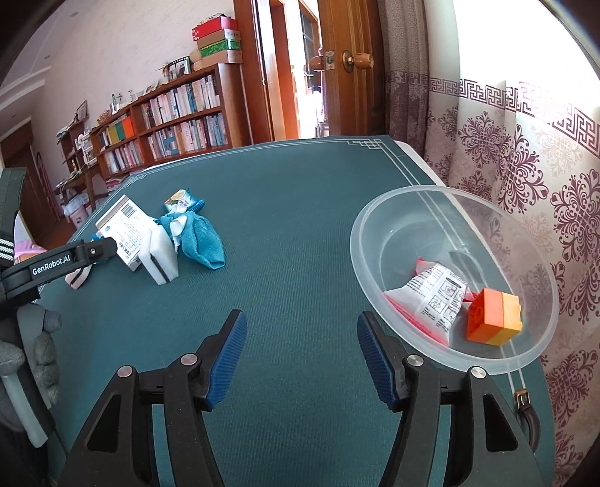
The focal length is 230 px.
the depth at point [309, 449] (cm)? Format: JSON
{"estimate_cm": 10.5}

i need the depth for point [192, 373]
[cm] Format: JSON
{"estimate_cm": 6.8}

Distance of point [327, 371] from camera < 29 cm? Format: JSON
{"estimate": true}

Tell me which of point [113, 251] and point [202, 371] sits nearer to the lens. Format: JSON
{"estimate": "point [202, 371]"}

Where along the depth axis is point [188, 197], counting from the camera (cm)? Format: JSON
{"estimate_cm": 31.7}

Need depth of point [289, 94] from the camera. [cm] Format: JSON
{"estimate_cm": 193.5}

